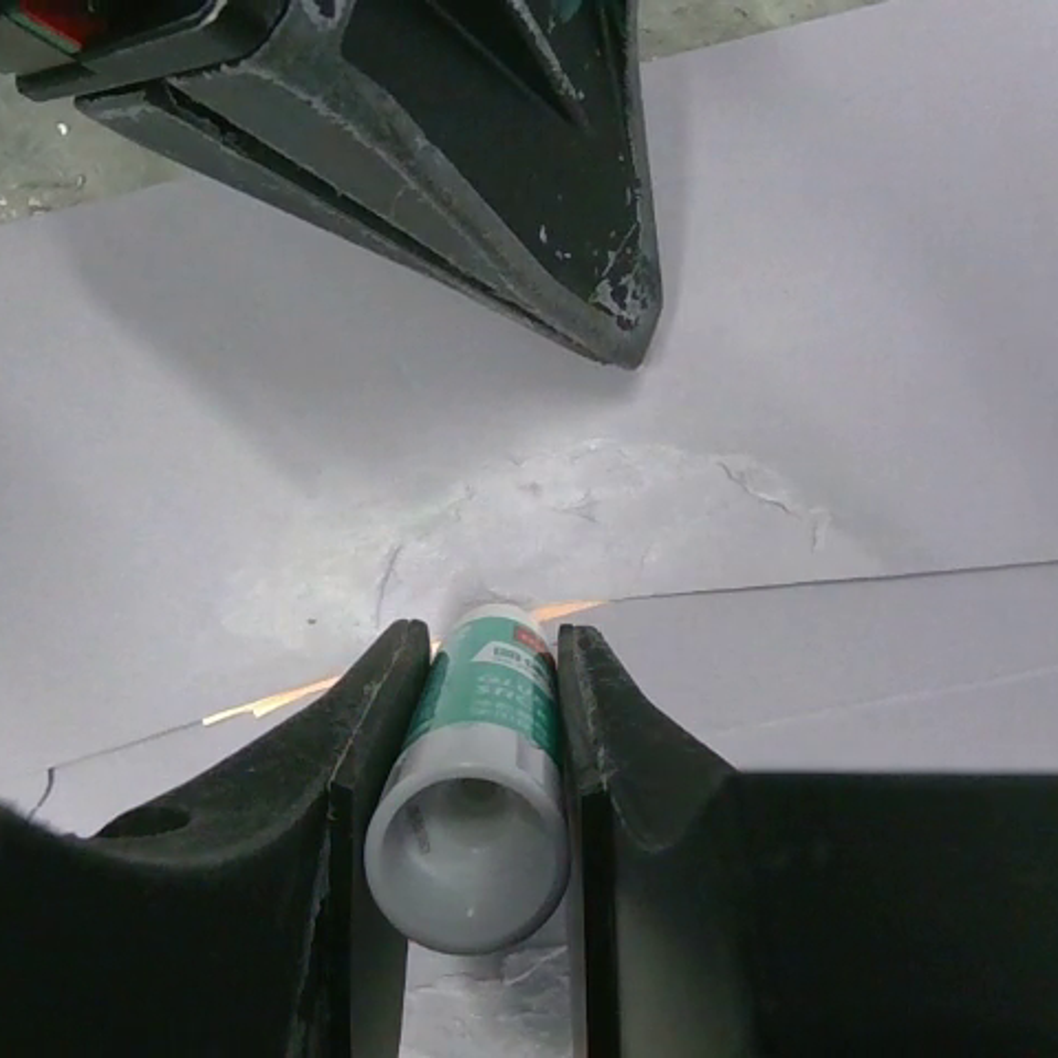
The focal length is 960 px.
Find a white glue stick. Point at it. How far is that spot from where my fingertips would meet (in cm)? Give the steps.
Where the fingertips would meet: pixel (498, 645), depth ≈ 14.9 cm
White glue stick: pixel (468, 836), depth ≈ 10.4 cm
Forward = object depth - fingertip depth = 10.4 - 14.9 = -4.5 cm
Right of the fingertips ≈ -0.2 cm
Down from the fingertips ≈ 1.5 cm
Straight-line distance = √(forward² + right² + down²) = √((-4.5)² + (-0.2)² + 1.5²) = 4.7 cm
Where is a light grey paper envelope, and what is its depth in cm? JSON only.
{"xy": [234, 450], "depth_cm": 16.3}
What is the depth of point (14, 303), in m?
0.162
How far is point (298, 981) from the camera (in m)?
0.067
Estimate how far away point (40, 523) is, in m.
0.167
